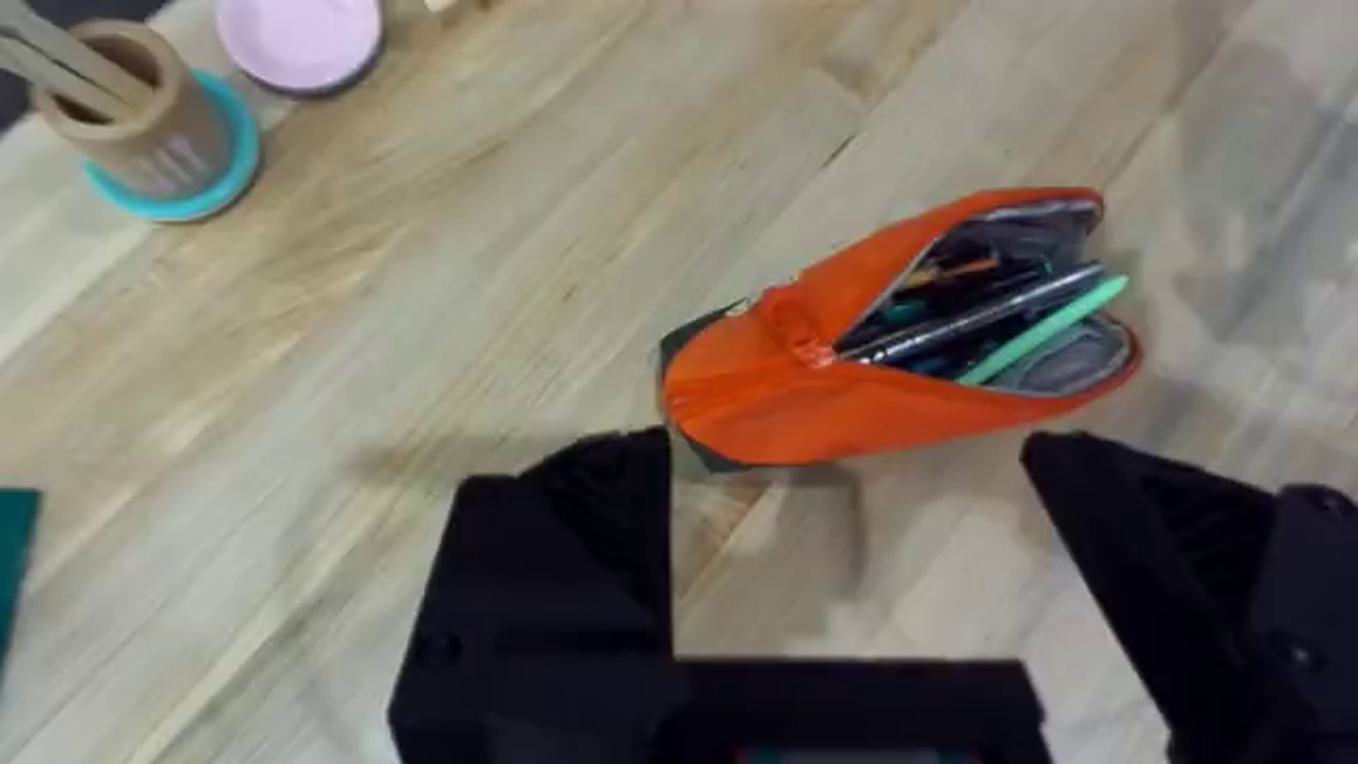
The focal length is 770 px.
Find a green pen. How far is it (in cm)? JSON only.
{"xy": [1091, 300], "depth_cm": 38.6}
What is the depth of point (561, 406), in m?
0.396
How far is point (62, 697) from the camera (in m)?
0.343
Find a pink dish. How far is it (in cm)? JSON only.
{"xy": [304, 43], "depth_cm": 40.2}
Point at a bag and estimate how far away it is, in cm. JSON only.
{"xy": [775, 404], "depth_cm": 33.2}
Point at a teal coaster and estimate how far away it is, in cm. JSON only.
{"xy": [166, 211], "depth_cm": 37.3}
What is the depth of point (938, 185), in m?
0.446
